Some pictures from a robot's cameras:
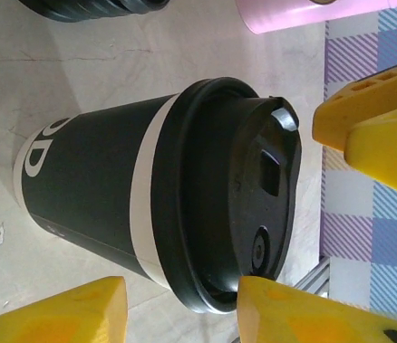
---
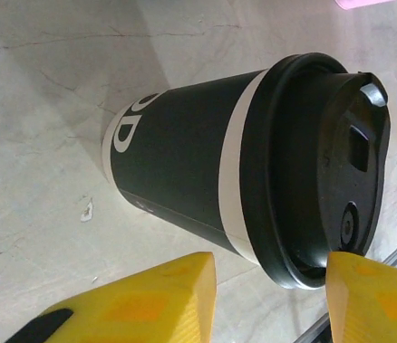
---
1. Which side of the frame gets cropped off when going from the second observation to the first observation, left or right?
Left.
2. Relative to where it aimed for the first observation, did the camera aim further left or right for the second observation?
Left.
